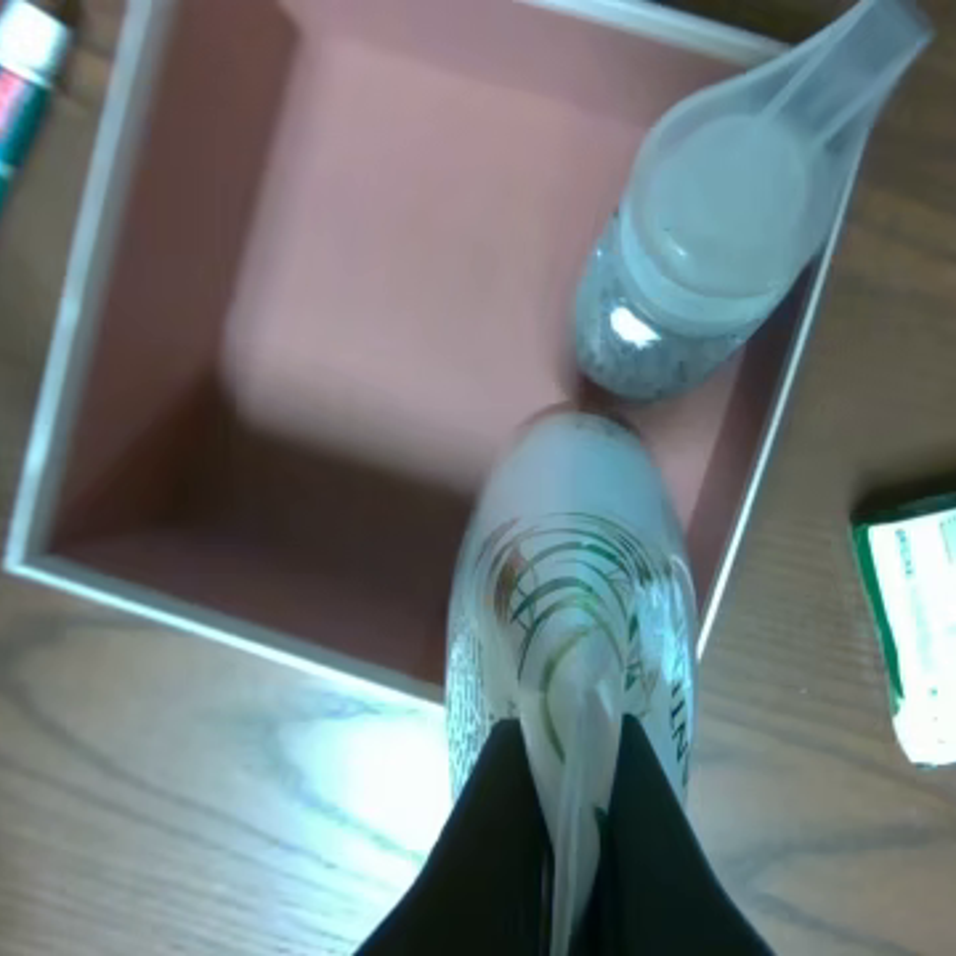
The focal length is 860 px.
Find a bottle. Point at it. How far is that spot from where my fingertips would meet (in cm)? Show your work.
Where the fingertips would meet: pixel (566, 791), depth: about 9.5 cm
Bottle: pixel (710, 242), depth: about 14.4 cm
Ahead = object depth - fingertip depth = 14.4 - 9.5 = 4.9 cm
Right of the fingertips: about 2.4 cm
Down from the fingertips: about -7.3 cm
Distance = sqrt(ahead^2 + right^2 + down^2) = sqrt(4.9^2 + 2.4^2 + (-7.3)^2) = 9.1 cm
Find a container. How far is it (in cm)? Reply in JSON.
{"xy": [367, 150], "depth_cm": 31.0}
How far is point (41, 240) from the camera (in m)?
0.32
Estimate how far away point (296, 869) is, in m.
0.34
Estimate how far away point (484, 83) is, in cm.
30.5
